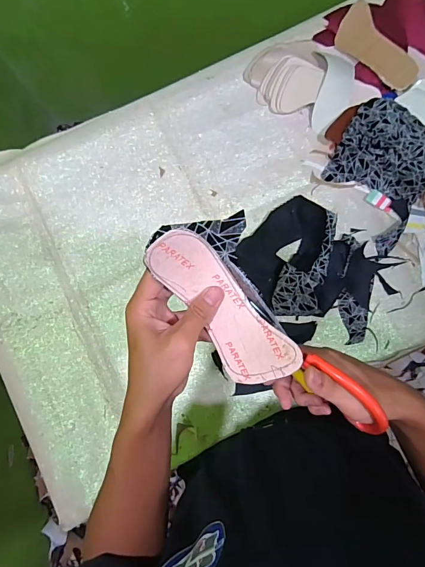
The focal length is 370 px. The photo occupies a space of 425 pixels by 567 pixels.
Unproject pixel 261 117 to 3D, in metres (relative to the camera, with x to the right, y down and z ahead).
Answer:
(0.086, -0.287, 0.662)

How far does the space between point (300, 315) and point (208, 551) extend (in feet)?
1.274

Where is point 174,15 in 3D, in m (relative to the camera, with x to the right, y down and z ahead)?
(-0.094, -0.675, 0.990)

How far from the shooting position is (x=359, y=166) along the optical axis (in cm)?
62.0

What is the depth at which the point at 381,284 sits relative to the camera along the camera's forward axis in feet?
1.972

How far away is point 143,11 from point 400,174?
809 millimetres

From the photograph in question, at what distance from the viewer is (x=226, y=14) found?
95.3cm

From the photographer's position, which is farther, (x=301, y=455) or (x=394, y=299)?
(x=394, y=299)

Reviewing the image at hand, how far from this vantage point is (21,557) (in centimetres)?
100.9

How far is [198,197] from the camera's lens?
2.138 ft

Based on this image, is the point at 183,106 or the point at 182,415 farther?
the point at 183,106

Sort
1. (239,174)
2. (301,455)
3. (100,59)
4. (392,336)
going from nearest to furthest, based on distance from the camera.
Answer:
(301,455)
(392,336)
(239,174)
(100,59)

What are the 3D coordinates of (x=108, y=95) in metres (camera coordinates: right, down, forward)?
(-0.332, -0.597, 1.236)

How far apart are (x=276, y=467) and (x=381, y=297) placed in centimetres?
31.8

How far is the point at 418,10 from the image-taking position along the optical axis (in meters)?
0.678

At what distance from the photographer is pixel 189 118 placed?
67.1 centimetres

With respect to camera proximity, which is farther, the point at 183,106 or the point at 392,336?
the point at 183,106

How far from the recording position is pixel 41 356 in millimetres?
616

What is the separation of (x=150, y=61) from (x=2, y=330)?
2.932ft

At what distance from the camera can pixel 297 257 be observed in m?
0.619

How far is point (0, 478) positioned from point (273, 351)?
1061mm

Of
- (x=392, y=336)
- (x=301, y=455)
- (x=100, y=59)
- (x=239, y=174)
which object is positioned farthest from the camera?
(x=100, y=59)

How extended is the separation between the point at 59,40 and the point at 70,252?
76.9cm
